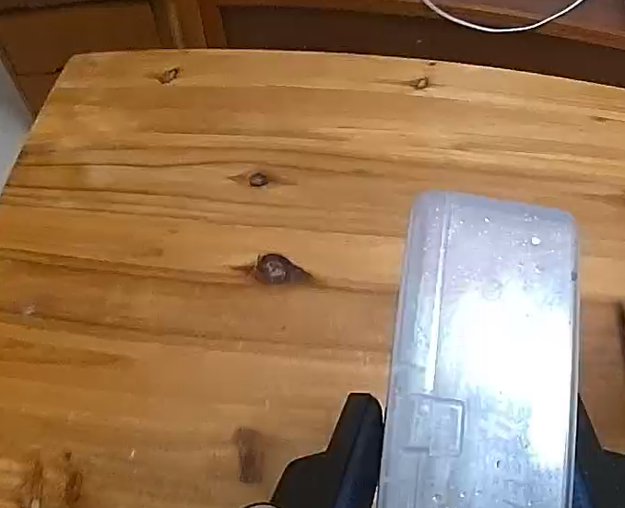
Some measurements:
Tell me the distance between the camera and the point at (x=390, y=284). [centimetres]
~32.6 cm
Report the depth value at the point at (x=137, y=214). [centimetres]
~36.3 cm
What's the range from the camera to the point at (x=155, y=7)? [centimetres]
~86.6 cm
